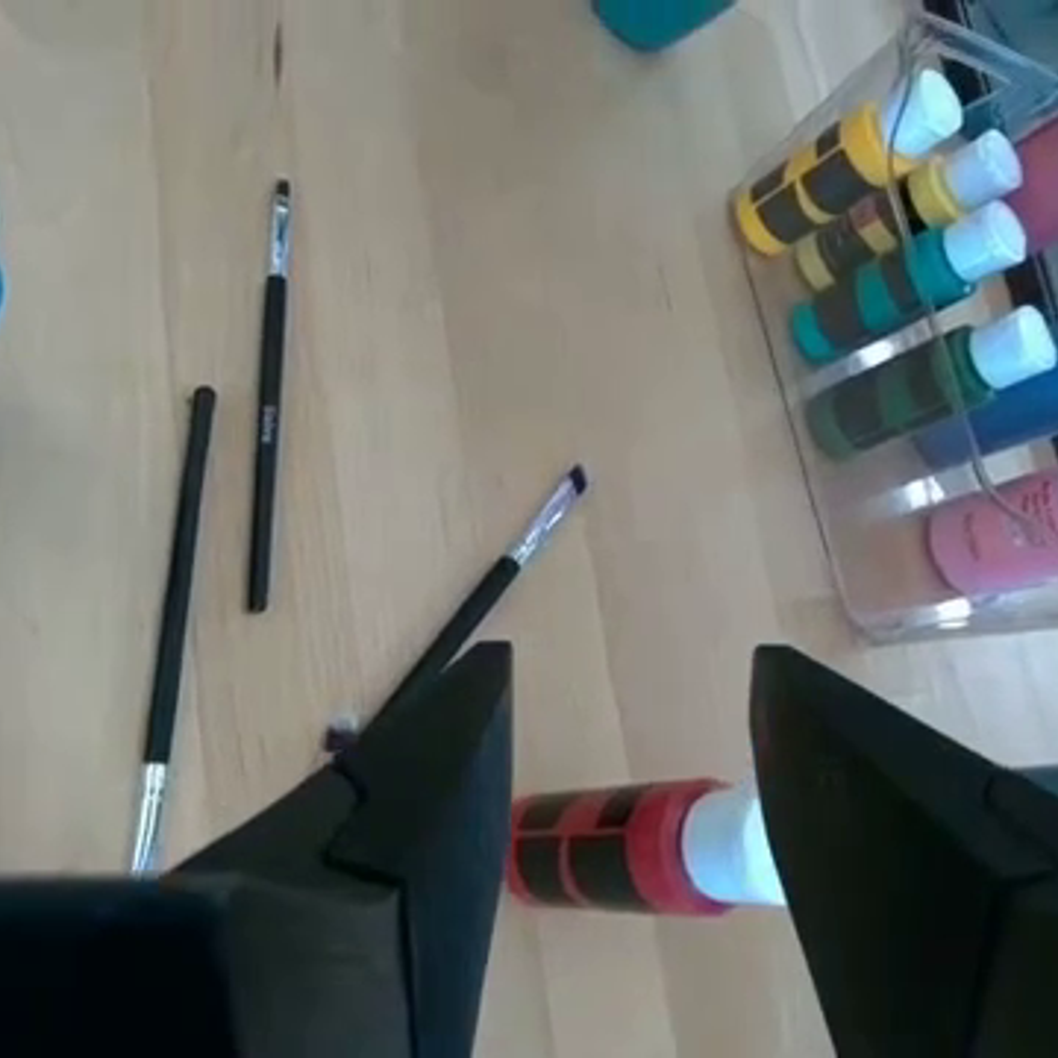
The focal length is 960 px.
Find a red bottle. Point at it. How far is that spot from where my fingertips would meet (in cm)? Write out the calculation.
Where the fingertips would meet: pixel (647, 686), depth ≈ 10.9 cm
Red bottle: pixel (618, 844), depth ≈ 24.6 cm
Ahead = object depth − fingertip depth = 24.6 − 10.9 = 13.7 cm
Right of the fingertips ≈ 0.6 cm
Down from the fingertips ≈ 6.4 cm
Straight-line distance = √(ahead² + right² + down²) = √(13.7² + 0.6² + 6.4²) = 15.1 cm
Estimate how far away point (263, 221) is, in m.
0.301
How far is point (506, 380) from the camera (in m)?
0.341
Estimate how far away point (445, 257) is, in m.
0.341
